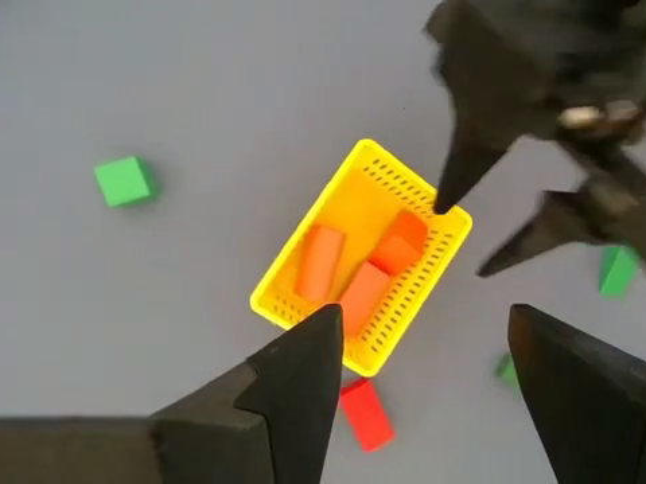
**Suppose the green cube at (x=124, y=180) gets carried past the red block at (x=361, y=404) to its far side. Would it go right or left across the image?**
Right.

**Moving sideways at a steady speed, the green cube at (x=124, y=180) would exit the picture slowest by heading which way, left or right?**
Right.

